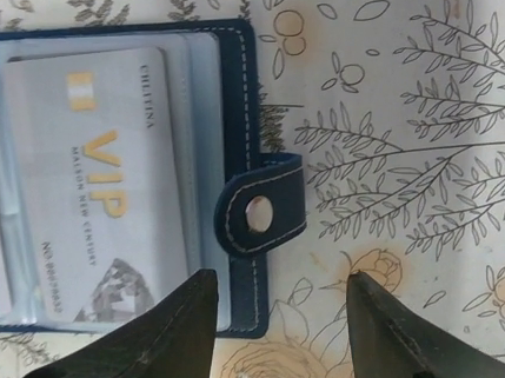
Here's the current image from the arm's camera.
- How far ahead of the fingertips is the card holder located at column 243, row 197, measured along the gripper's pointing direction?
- 0.2 in
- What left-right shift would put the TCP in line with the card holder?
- 0.4 in left
